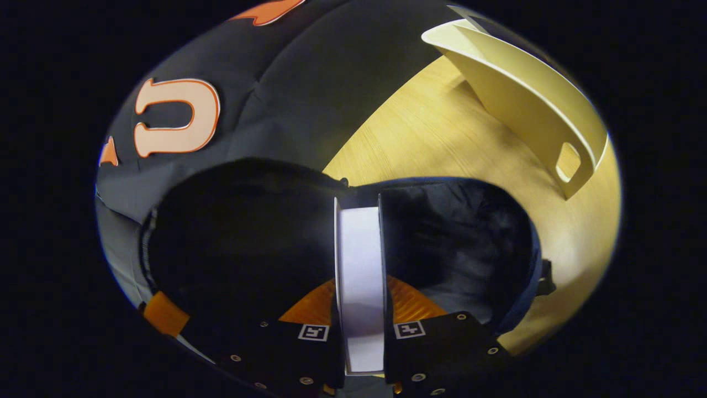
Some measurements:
farthest of the spot at pixel <371, 134> and the white-edged book at <359, 276> - the spot at pixel <371, 134>
viewer distance to the wooden bench at <442, 138> - 11 inches
the spot at pixel <381, 320> z distance from camera - 4 inches
